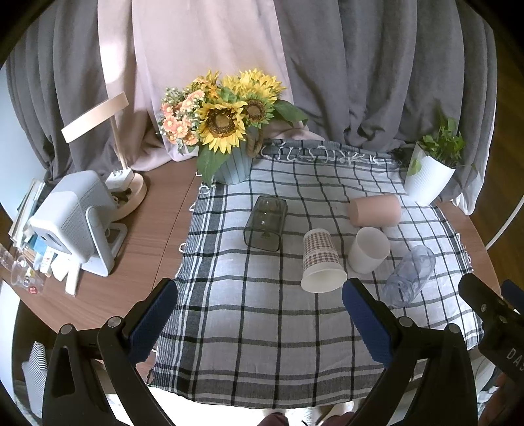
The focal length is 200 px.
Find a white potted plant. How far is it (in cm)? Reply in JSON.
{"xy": [429, 174], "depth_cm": 38.4}
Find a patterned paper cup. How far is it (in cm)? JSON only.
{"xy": [321, 262], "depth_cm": 28.7}
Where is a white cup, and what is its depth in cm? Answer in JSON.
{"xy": [368, 251], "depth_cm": 29.8}
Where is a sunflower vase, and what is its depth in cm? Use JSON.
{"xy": [229, 138], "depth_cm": 33.3}
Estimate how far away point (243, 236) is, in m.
0.400
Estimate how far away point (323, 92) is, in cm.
43.6
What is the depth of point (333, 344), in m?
0.258
